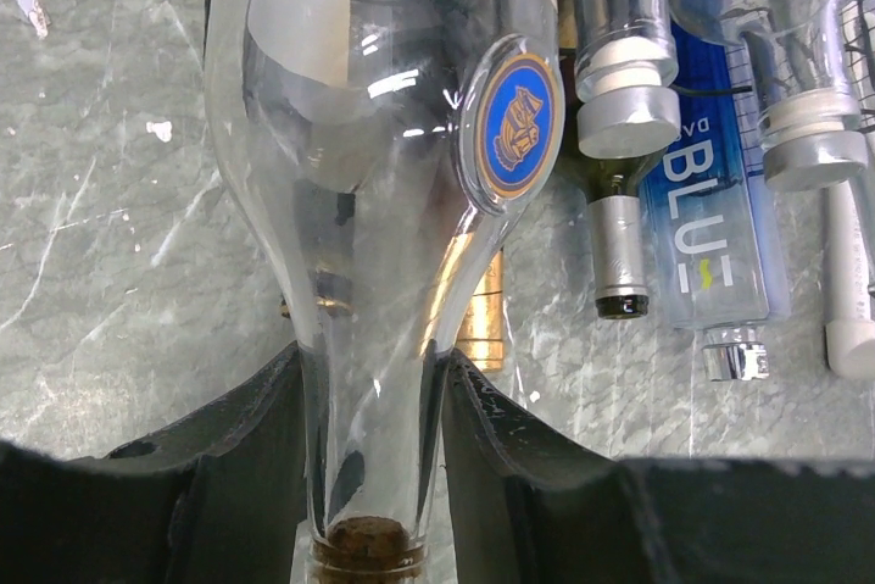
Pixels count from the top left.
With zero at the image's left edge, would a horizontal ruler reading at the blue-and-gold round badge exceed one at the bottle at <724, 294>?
no

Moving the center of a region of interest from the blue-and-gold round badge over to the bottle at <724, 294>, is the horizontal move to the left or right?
right

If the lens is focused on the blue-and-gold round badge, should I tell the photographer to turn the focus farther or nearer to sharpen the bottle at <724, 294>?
farther

